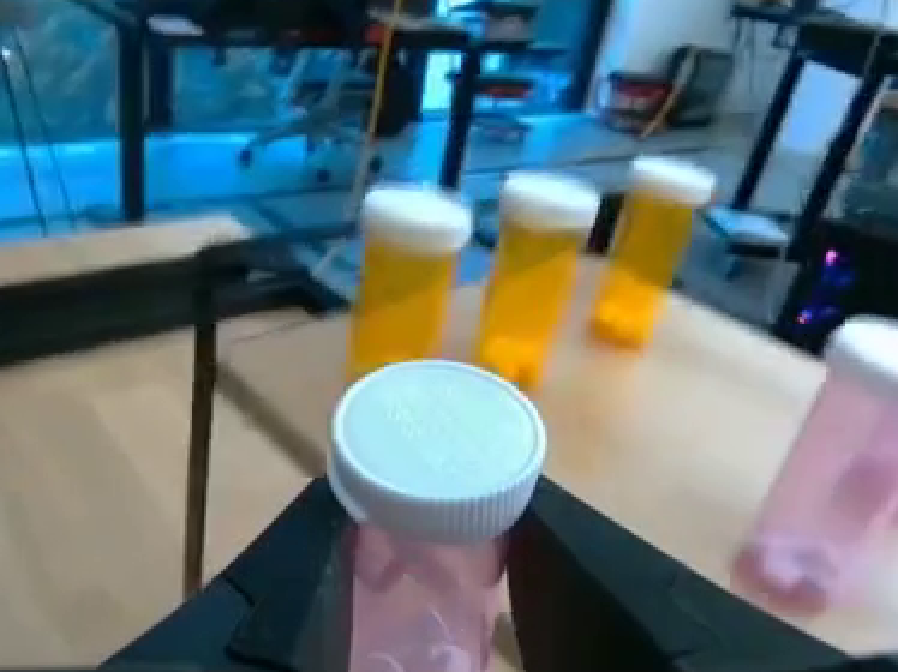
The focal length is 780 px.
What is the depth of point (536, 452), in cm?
8.8
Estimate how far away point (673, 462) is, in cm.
21.7
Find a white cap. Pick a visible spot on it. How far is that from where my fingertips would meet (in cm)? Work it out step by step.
Where the fingertips would meet: at (437, 505), depth ~ 10.9 cm
White cap: at (438, 440), depth ~ 8.9 cm
Ahead = object depth - fingertip depth = 8.9 - 10.9 = -2.0 cm
Right of the fingertips ~ -0.2 cm
Down from the fingertips ~ -1.1 cm
Distance = sqrt(ahead**2 + right**2 + down**2) = sqrt((-2.0)**2 + (-0.2)**2 + (-1.1)**2) = 2.3 cm
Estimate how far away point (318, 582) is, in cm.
7.3
